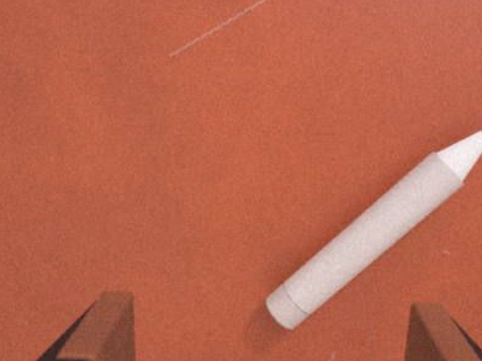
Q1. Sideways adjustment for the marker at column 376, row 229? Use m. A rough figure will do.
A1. With respect to the gripper tips, the lateral displacement of the marker at column 376, row 229 is 0.04 meters right.

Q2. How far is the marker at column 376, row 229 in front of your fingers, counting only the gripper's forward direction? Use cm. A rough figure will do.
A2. In the pointing direction, the distance still to close between the jaws and the marker at column 376, row 229 is 10 centimeters.

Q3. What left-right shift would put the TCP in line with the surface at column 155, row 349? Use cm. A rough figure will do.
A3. The off-center distance of the surface at column 155, row 349 from the gripper centerline is 6 centimeters left.

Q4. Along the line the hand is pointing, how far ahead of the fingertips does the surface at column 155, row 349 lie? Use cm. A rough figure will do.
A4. Ignoring sideways offset, the surface at column 155, row 349 is ahead of the fingertips along the approach axis by 12 centimeters.

